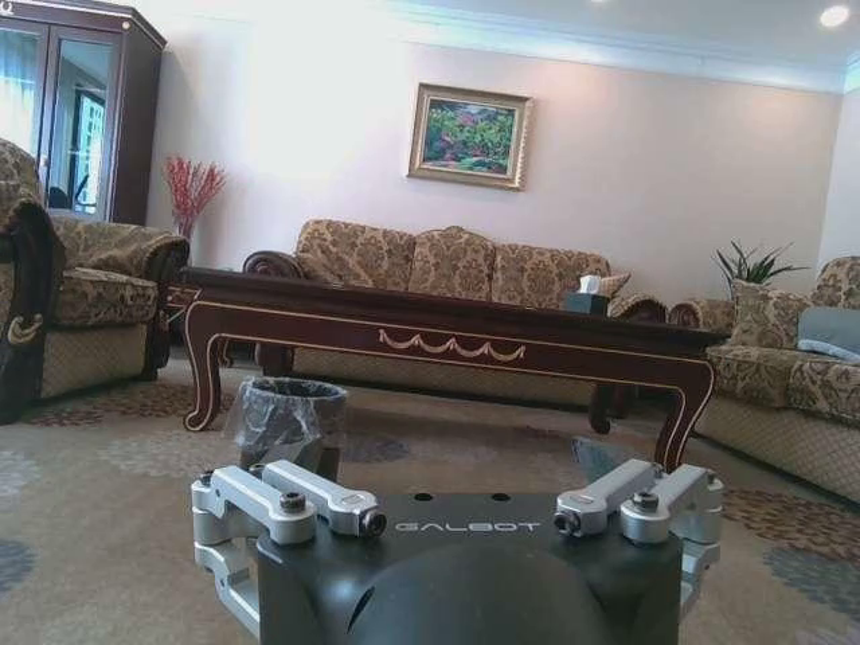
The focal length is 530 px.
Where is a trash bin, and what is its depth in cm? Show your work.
Position in the image: (288, 413)
Endpoints: (226, 423), (344, 423)
Span in pixels = 344 - 226 = 118 px
Physical span ~ 25.5 cm
Distance = focal length * physical span / span in pixels = 530 * 25.5 / 118 = 114.5 cm
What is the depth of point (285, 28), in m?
3.618
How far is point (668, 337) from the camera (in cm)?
163.3
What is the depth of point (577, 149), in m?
3.673
